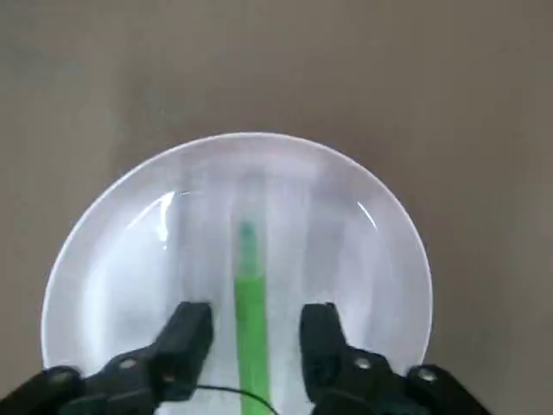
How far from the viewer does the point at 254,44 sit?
0.162m

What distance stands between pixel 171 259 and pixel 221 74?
0.093 meters

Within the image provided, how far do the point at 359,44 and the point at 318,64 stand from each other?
0.024 m

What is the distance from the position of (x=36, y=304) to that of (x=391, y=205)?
18.0 cm

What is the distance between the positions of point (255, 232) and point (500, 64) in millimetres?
164

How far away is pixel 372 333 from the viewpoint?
0.186m

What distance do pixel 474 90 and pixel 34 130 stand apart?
224 millimetres

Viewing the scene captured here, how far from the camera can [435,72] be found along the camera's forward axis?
0.586 ft

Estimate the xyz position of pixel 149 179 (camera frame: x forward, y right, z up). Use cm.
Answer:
(15.1, -5.9, 1.4)

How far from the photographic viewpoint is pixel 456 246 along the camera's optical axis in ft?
0.640

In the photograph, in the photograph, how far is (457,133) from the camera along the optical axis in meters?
0.186

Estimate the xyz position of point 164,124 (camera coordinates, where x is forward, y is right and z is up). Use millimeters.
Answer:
(159, -55, 41)

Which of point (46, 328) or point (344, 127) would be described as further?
point (344, 127)

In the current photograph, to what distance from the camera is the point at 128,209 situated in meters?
0.154

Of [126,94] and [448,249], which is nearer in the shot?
[126,94]

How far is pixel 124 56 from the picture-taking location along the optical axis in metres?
0.153

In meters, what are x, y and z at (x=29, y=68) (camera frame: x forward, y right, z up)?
(0.147, -0.110, 0.063)

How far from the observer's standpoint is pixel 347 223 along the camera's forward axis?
174mm

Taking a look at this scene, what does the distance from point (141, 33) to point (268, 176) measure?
0.088 m

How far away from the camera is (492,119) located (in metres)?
0.188

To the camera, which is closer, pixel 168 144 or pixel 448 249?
pixel 168 144
